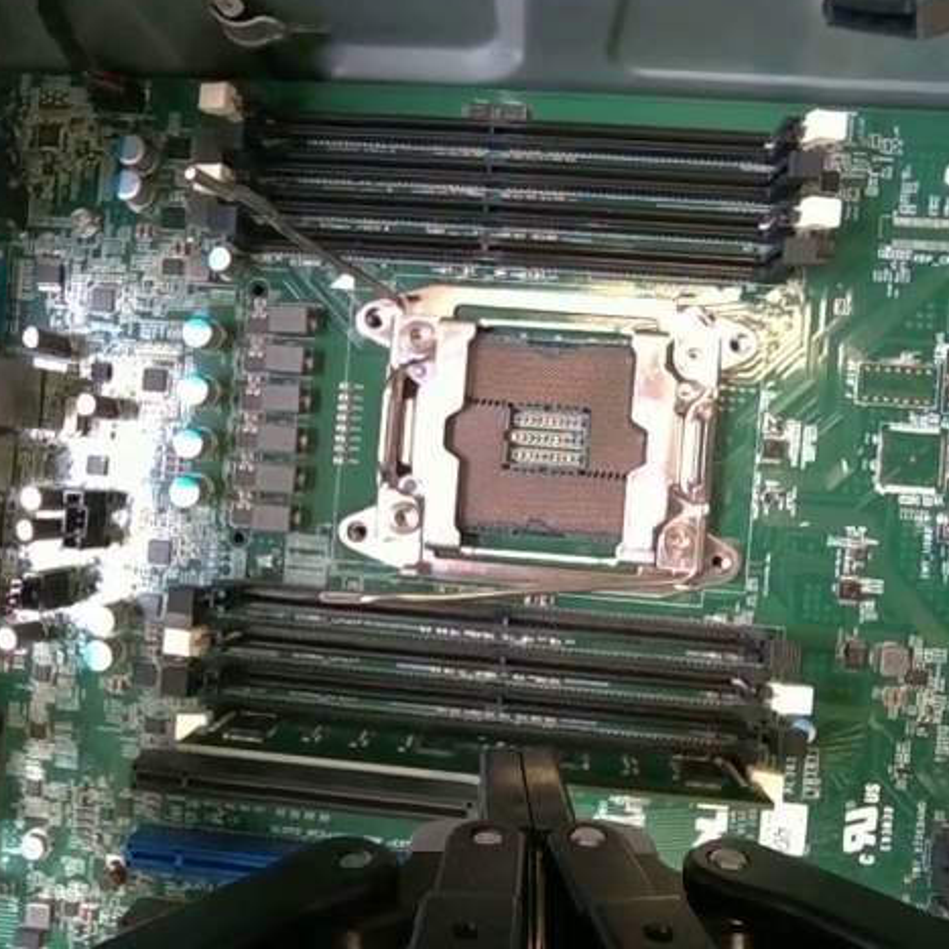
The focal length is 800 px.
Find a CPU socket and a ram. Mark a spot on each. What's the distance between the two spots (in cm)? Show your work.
CPU socket: at (525, 431), depth ≈ 20.8 cm
Ram: at (360, 740), depth ≈ 19.6 cm
Gap in the image plane ≈ 8.7 cm
Depth gap = 20.8 − 19.6 = 1.2 cm
Distance = √(gap in the image plane² + depth gap²) = √(8.7² + 1.2²) = 8.8 cm
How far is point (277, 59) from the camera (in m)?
0.209
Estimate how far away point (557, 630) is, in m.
0.206
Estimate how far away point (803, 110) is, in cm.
20.2
